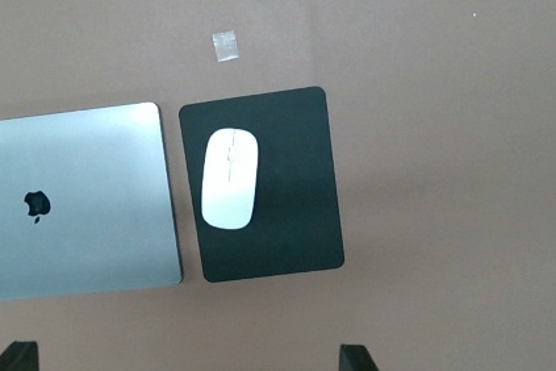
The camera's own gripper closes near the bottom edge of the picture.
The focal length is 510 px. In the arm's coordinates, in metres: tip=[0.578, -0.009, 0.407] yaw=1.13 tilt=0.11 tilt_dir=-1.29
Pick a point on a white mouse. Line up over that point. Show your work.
White mouse: at (231, 161)
Spot straight below the gripper: (242, 161)
Error right in the picture ≈ -0.012 m
Error up in the picture ≈ 0.001 m
Picture right, in the arm's axes = (cos(yaw), sin(yaw)) = (cos(1.13), sin(1.13)) = (0.427, 0.904)
Picture up, in the arm's axes = (-sin(yaw), cos(yaw)) = (-0.904, 0.427)
Move = error right × picture right + error up × picture up = -0.012 × (0.427, 0.904) + 0.001 × (-0.904, 0.427) = (-0.006, -0.010) m
Target = tip + move = (0.578, -0.009) + (-0.006, -0.010) = (0.572, -0.019) m
Distance to move = √((-0.006)² + (-0.010)²) = 0.012 m
Lined up before the move (within 0.02 m)? 0.012 < 0.02, so yes
